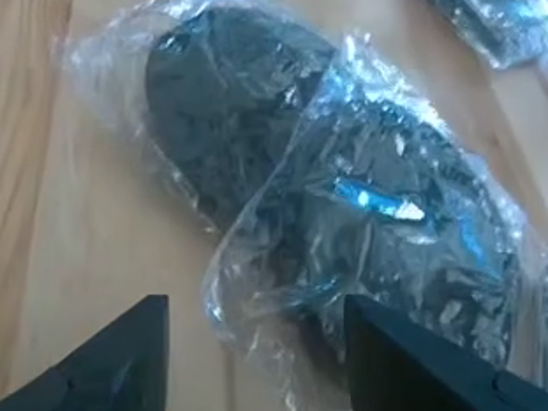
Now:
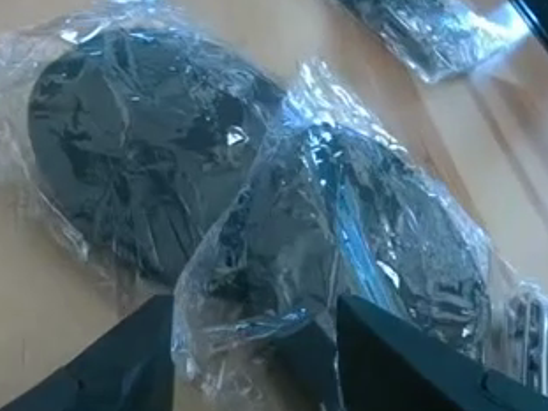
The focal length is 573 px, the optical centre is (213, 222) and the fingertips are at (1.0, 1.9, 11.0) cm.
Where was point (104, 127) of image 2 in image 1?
[208, 95]
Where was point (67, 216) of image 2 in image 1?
[181, 169]
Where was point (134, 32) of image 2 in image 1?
[230, 12]
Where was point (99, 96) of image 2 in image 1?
[203, 67]
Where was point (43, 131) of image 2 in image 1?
[157, 95]
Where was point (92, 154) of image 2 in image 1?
[198, 117]
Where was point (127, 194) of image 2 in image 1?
[230, 154]
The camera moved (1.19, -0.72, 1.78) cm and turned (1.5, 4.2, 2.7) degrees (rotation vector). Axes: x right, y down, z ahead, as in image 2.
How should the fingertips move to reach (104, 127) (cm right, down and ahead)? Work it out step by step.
Same point in image 1: (208, 95)
Lens distortion: small
Corrected for the turn = (208, 95) rotated by (-1.5, -4.2, -2.7) degrees = (160, 112)
Disparity in x = 160 - 104 = 56 px
Pixels from centre = 160 - 213 = -53 px
Depth = (focal length * move right - pixels from centre * move ahead) / disparity = (573 * 1.19 - (-53) * 1.78) / 56 = (681.87 - (-94.34)) / 56 = 776.21 / 56 = 13.9 cm
Right of the camera = (x - centre x) * depth / focal length = (104 - 213) * 13.9 / 573 = -2.6 cm
Down from the camera = (y - centre y) * depth / focal length = (127 - 222) * 13.9 / 573 = -2.3 cm
From the fingertips = (right, down, depth) - fingertips = (-2.6, -2.3, 13.9) - (1.0, 1.9, 11.0) = (-3.6, -4.2, 2.9) cm
Between the fingers? no
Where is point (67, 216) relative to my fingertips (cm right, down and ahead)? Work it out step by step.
Same point in image 1: (181, 169)
Lens distortion: small
Corrected for the turn = (181, 169) rotated by (-1.5, -4.2, -2.7) degrees = (137, 186)
Disparity in x = 137 - 67 = 70 px
Pixels from centre = 137 - 213 = -76 px
Depth = (focal length * move right - pixels from centre * move ahead) / disparity = (573 * 1.19 - (-76) * 1.78) / 70 = (681.87 - (-135.28)) / 70 = 817.15 / 70 = 11.7 cm
Right of the camera = (x - centre x) * depth / focal length = (67 - 213) * 11.7 / 573 = -3.0 cm
Down from the camera = (y - centre y) * depth / focal length = (216 - 222) * 11.7 / 573 = -0.1 cm
From the fingertips = (right, down, depth) - fingertips = (-3.0, -0.1, 11.7) - (1.0, 1.9, 11.0) = (-4.0, -2.0, 0.7) cm
Between the fingers? maybe
